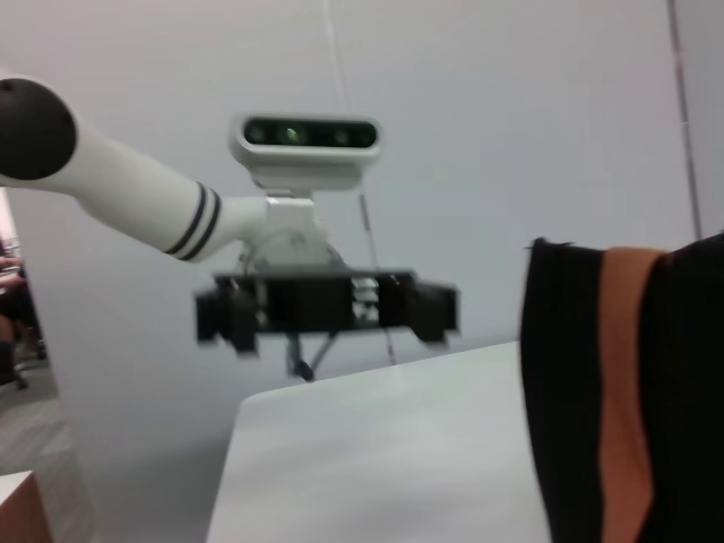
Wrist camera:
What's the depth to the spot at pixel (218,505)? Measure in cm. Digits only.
55.3

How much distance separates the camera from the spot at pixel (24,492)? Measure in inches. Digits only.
47.1

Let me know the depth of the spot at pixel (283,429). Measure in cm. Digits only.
68.2

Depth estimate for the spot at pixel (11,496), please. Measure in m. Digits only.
1.162

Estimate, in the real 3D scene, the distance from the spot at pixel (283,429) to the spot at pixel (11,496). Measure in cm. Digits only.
73.8

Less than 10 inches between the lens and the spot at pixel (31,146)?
no

